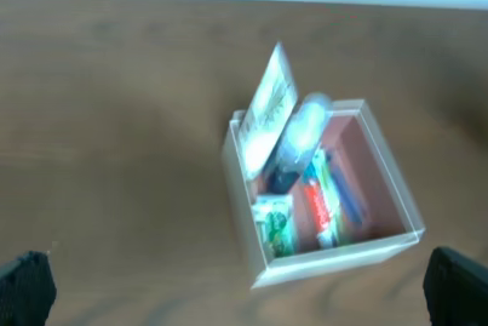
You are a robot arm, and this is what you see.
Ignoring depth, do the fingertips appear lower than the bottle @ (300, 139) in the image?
yes
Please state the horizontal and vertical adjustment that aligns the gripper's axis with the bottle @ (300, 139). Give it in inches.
3.2 in right and 5.4 in down
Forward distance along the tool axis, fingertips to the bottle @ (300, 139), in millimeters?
334 mm
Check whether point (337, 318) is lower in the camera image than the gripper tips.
yes
